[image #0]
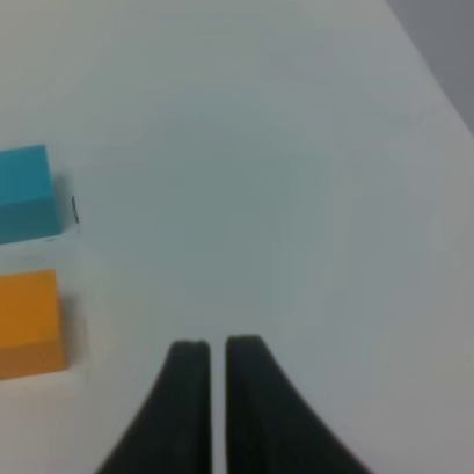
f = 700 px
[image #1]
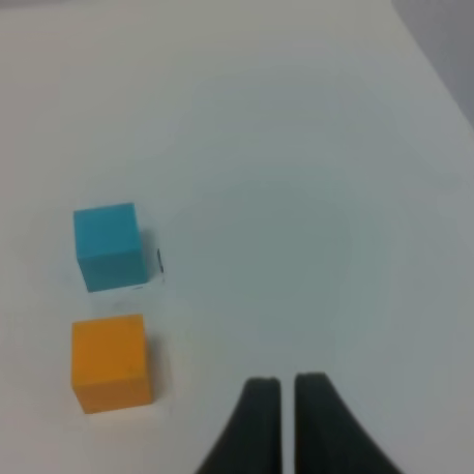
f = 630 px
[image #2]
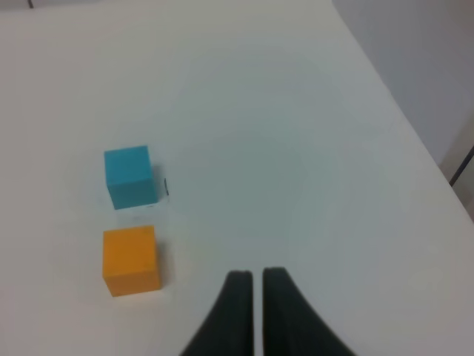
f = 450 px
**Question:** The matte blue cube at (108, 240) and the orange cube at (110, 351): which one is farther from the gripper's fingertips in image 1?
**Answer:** The matte blue cube

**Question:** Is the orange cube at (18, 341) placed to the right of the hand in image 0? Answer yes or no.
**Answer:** No

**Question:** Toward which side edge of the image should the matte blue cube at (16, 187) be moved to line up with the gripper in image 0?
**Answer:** Right

